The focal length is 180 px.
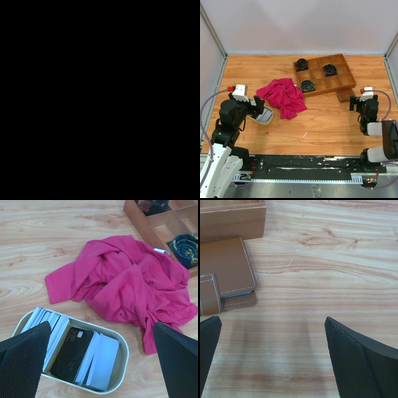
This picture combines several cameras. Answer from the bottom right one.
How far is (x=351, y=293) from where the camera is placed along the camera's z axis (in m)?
0.226

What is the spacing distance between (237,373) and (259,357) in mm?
26

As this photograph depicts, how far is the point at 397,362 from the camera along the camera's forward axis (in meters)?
0.063

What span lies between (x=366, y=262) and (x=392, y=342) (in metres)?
0.105

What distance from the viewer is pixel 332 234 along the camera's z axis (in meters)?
0.252

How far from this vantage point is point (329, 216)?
26.1cm

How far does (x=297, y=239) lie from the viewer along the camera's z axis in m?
0.234

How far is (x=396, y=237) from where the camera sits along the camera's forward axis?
279 mm

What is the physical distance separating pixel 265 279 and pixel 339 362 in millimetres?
125

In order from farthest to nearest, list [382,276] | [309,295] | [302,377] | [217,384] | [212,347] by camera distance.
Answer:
[382,276] → [309,295] → [302,377] → [217,384] → [212,347]

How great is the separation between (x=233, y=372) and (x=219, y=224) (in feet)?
0.496

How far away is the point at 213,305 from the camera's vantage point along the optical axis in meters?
0.163

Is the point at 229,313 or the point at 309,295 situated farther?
the point at 309,295

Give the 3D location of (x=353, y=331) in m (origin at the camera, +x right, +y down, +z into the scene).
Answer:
(0.033, 0.020, 0.115)

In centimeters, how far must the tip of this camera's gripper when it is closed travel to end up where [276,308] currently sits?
4.8

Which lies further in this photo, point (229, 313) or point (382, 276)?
point (382, 276)

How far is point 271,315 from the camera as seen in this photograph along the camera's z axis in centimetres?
19.0

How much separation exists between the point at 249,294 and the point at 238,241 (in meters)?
0.063

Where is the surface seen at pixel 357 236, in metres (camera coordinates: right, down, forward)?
(0.082, -0.088, 0.261)

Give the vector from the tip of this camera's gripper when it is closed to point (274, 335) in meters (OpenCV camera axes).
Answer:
(-0.001, 0.019, 0.037)

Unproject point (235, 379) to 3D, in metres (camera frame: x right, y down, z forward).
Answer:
(-0.060, 0.076, 0.160)

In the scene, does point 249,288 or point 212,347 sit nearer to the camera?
point 212,347

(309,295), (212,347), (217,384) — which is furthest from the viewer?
(309,295)

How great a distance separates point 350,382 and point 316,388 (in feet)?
0.290

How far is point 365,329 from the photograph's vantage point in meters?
0.214

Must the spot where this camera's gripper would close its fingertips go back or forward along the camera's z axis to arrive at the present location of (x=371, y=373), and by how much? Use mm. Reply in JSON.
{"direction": "back", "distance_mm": 68}

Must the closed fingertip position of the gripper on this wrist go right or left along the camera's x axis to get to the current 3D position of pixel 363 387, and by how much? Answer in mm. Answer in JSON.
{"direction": "right", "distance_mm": 54}
